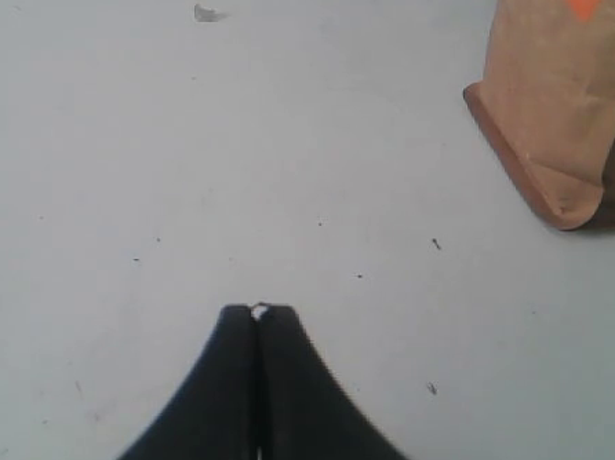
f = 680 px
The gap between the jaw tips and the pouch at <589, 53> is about 8.7 inches.
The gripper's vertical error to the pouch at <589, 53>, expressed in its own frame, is 0.8 inches up.
